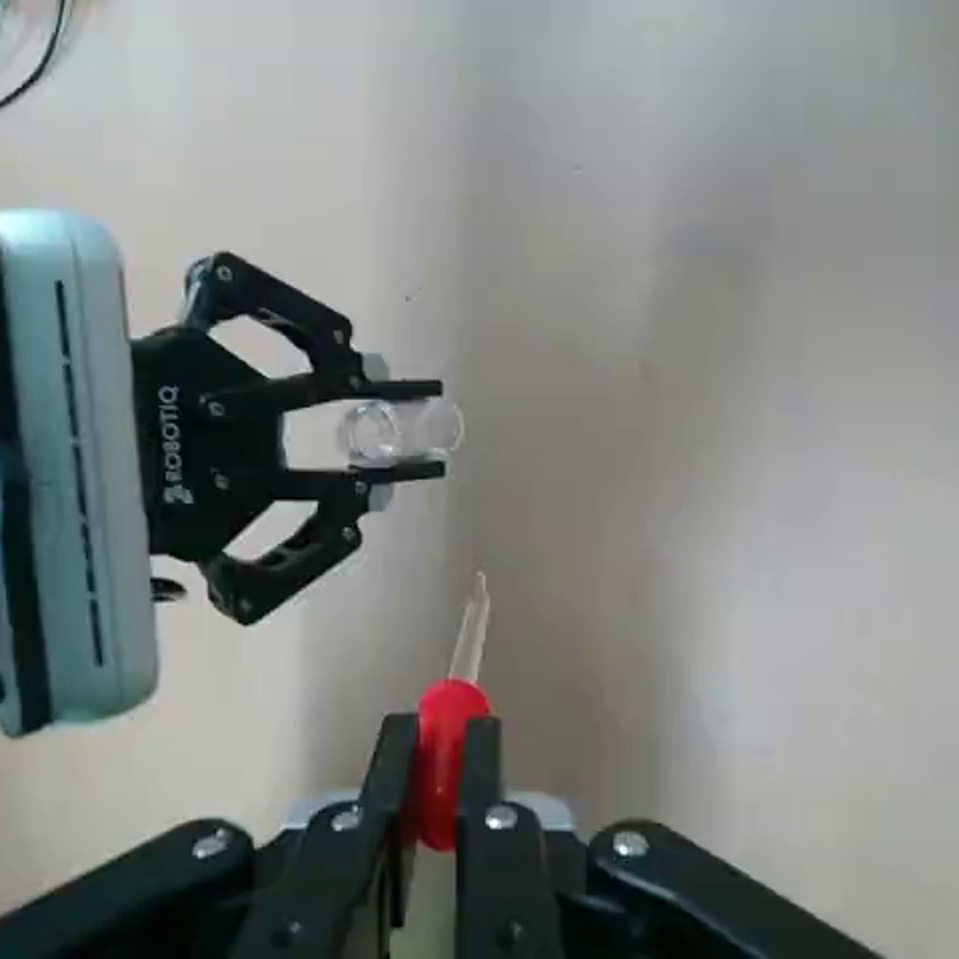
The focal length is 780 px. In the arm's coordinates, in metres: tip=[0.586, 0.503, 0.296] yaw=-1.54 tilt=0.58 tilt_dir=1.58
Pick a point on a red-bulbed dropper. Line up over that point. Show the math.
Red-bulbed dropper: pixel (450, 726)
Going straight down, the gripper lands at: (784, 538)
Error right in the image: about 0.004 m
Error up in the image: about 0.008 m (measured parallel to the ground, though from here the point appears below the landing spot)
Image right, in the arm's axes = (cos(yaw), sin(yaw)) = (cos(-1.54), sin(-1.54)) = (0.031, -1.000)
Image up, in the arm's axes = (-sin(yaw), cos(yaw)) = (1.000, 0.031)
Move = error right * image right + error up * image up = 0.004 * (0.031, -1.000) + 0.008 * (1.000, 0.031) = (0.008, -0.004) m
Target = tip + move = (0.586, 0.503) + (0.008, -0.004) = (0.594, 0.499) m
Distance to move = sqrt(0.008^2 + (-0.004)^2) = 0.009 m
Lined up before moving (within 0.02 m)? 0.009 < 0.02, so yes
